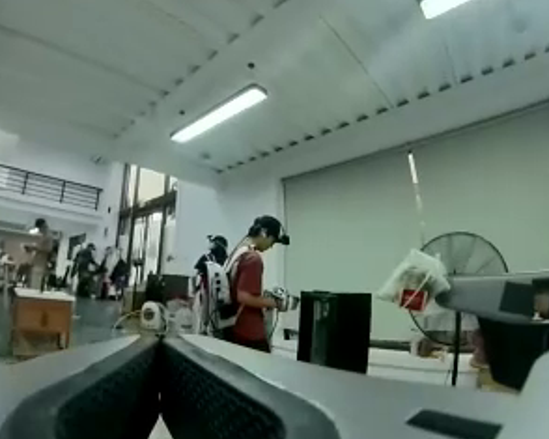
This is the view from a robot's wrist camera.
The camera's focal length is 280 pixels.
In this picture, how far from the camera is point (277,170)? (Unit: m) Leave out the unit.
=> 4.116
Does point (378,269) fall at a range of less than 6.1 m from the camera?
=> Yep.
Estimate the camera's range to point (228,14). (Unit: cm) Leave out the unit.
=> 171.9
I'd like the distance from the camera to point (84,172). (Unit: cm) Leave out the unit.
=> 421.1
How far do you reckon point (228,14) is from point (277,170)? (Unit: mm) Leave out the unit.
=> 2527
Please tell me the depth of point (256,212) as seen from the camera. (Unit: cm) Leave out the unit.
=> 423.3
